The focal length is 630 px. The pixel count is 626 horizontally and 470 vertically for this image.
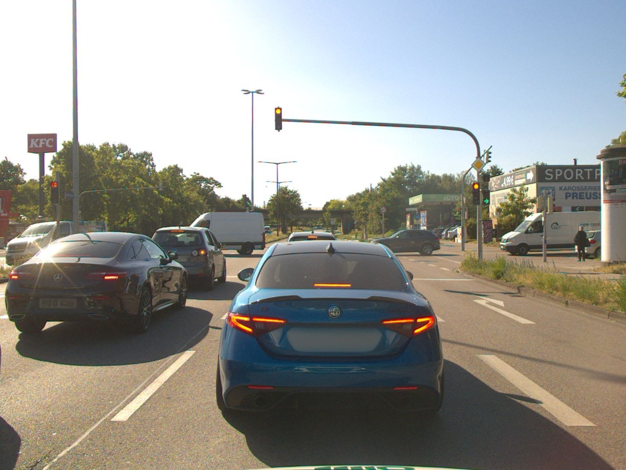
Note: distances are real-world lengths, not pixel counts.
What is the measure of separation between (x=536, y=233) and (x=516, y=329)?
29.9 meters

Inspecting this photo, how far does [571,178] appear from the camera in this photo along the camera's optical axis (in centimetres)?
5464

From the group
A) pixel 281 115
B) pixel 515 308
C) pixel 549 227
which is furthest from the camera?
pixel 549 227

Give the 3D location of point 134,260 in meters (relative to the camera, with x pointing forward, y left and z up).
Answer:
(9.37, 2.62, -0.36)

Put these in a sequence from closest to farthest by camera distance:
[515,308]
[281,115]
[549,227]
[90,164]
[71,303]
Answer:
[71,303] < [515,308] < [281,115] < [549,227] < [90,164]

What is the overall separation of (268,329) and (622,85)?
25207 millimetres

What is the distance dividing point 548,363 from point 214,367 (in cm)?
395

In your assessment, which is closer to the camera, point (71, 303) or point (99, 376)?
point (99, 376)

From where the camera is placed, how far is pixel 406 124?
2463 centimetres

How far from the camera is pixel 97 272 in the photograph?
28.1 ft

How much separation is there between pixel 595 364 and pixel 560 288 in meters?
8.04

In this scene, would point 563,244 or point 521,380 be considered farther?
point 563,244

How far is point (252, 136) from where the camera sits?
61.4 metres

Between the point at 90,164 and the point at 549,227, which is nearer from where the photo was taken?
the point at 549,227

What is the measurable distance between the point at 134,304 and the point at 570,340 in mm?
6341

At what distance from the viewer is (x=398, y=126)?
24.6m

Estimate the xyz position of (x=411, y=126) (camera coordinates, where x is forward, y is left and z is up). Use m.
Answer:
(24.64, -3.88, 4.05)

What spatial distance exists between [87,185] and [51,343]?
216 feet

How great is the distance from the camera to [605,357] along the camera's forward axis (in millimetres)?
7914

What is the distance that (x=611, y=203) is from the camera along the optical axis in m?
22.4

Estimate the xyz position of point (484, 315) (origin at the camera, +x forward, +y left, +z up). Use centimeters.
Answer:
(1195, -327, -145)

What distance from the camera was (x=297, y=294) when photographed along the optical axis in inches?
187

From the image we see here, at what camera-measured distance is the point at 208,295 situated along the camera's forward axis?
15157 millimetres
